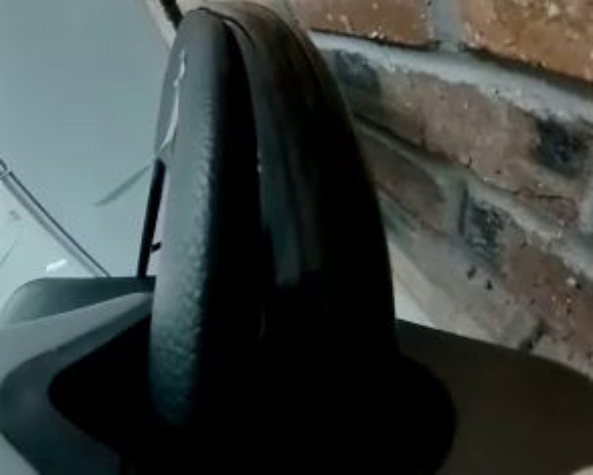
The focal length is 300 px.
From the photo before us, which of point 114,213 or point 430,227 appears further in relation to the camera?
point 114,213

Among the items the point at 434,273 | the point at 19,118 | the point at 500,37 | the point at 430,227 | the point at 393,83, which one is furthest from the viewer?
the point at 19,118

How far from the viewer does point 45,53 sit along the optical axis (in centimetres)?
39.6

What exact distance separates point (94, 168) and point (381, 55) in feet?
2.31

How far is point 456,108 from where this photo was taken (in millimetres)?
113

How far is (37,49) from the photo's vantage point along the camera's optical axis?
0.38 metres

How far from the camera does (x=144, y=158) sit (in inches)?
25.64

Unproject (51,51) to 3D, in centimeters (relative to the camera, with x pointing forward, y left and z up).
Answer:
(40.1, 48.2, 34.4)

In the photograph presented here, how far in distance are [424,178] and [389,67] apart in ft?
0.22

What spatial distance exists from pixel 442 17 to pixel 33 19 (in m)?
0.69

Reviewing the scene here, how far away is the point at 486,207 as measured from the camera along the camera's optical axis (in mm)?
138

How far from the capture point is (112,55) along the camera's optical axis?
0.47m

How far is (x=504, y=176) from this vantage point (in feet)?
0.38

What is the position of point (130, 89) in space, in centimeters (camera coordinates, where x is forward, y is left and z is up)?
(53.4, 35.2, 30.3)

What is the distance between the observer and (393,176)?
0.20 meters

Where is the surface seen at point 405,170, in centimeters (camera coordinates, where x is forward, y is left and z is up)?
(18.3, -6.7, 3.7)

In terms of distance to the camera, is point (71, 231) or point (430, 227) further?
point (71, 231)

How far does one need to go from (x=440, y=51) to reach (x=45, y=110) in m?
0.71

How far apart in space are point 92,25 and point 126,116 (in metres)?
0.21

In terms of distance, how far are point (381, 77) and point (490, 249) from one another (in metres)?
0.10

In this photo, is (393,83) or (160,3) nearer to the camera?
(393,83)

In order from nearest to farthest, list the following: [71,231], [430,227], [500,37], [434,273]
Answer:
1. [500,37]
2. [430,227]
3. [434,273]
4. [71,231]

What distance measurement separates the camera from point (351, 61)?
15.3 centimetres
